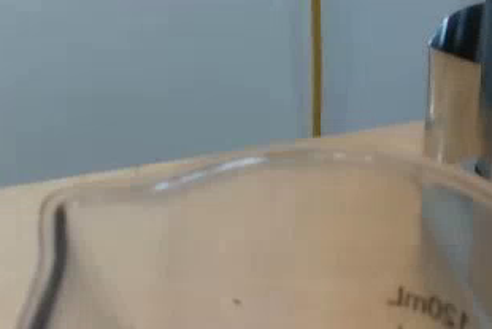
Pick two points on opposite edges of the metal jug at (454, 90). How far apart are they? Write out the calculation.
True size ≈ 7.6 cm
Edge pixels: (453, 162), (457, 9)
Size in pixels = √((457 − 453)² + (162 − 9)²) = 153 px
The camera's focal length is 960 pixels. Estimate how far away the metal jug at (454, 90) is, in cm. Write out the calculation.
Depth = focal length × true size ÷ size in pixels = 960 × 7.6 ÷ 153 = 47.7 cm
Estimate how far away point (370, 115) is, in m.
1.01
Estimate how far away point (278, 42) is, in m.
0.95
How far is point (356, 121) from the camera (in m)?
1.02
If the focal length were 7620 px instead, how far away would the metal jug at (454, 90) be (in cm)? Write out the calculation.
Depth = focal length × true size ÷ size in pixels = 7620 × 7.6 ÷ 153 = 378.5 cm
